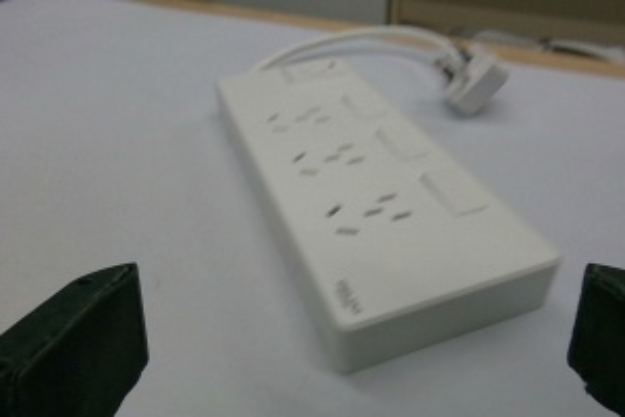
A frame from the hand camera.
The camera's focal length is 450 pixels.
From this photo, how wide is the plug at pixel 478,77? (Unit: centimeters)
2.5

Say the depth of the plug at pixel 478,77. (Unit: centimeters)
26.7

